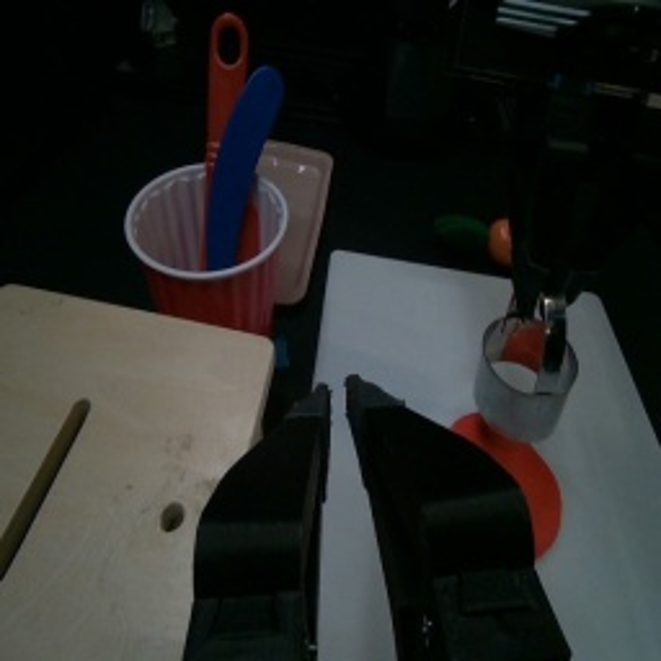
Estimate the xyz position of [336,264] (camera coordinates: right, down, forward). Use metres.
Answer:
(0.006, -0.050, 0.406)

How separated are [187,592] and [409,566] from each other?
0.244 feet

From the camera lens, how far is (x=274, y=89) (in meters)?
0.271

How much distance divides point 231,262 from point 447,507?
247mm

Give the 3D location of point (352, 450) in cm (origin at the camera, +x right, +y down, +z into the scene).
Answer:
(1.6, 6.6, 29.6)

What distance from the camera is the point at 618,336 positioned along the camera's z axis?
384 mm

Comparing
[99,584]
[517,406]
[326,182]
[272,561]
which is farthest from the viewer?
[326,182]

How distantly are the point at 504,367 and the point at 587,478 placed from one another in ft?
0.352

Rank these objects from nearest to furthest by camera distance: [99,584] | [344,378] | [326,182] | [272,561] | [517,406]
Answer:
[272,561] < [99,584] < [517,406] < [344,378] < [326,182]

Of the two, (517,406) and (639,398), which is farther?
(639,398)

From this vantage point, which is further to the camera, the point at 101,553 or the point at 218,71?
the point at 218,71

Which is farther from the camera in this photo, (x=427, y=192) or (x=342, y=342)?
(x=427, y=192)

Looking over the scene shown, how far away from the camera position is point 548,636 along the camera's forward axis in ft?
0.209

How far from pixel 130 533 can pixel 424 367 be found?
0.840 feet

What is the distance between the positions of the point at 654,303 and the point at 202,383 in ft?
1.515

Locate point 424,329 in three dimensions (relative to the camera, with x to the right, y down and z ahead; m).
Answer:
(0.086, -0.001, 0.369)

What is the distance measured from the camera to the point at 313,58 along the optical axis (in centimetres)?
63.2

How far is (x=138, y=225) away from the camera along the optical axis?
248 millimetres

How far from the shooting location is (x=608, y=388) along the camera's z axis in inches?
13.68

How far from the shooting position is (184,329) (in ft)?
0.635

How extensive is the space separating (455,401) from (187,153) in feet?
1.282

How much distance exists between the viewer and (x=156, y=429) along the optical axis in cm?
16.2

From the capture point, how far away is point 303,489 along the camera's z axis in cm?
8.0
